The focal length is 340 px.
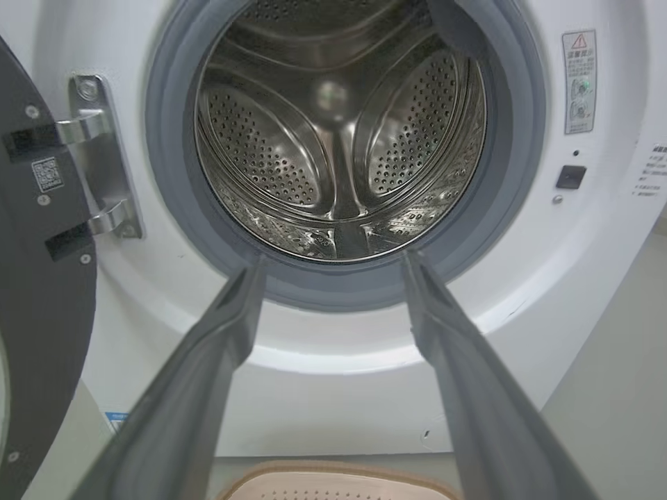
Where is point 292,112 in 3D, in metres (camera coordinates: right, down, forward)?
(-0.078, -0.256, 0.636)

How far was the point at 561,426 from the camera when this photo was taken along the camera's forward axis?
608mm

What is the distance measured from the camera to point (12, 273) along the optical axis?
0.226 metres

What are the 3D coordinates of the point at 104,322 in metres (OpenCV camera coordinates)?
(-0.242, 0.077, 0.366)

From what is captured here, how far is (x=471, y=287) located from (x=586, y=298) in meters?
0.126

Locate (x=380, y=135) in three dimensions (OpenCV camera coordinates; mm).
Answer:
(91, -225, 665)

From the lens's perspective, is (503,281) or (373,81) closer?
(503,281)

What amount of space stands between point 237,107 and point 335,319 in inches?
18.21

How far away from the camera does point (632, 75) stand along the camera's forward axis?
25.5 cm

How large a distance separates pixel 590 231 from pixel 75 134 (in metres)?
0.452

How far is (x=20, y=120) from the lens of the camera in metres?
0.210

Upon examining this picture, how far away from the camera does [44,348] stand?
10.12 inches

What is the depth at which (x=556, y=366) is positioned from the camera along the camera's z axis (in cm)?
43.6

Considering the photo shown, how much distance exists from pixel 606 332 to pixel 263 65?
3.173 feet

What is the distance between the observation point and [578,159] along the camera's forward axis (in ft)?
0.996

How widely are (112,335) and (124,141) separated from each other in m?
0.215

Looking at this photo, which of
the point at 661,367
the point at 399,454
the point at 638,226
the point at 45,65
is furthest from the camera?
the point at 661,367

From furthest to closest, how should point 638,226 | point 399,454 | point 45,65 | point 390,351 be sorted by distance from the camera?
point 399,454 > point 390,351 > point 638,226 > point 45,65

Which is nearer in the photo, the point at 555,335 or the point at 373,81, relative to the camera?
the point at 555,335

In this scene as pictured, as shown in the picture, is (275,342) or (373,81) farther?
(373,81)

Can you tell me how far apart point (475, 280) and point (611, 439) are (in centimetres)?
50.6

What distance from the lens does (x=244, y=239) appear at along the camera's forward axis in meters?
0.411

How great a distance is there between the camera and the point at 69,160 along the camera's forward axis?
0.801 feet
